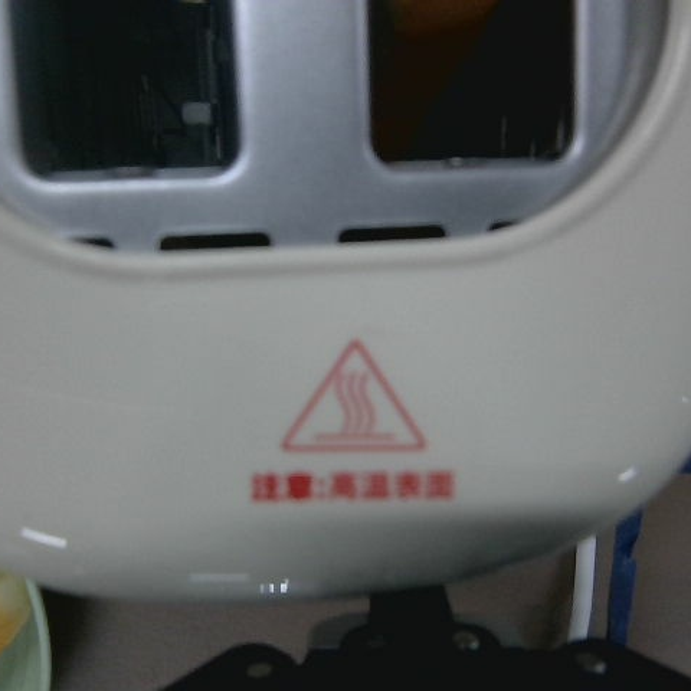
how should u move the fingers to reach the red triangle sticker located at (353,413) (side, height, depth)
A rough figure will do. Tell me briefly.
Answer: About 1cm left, 5cm up and 6cm back.
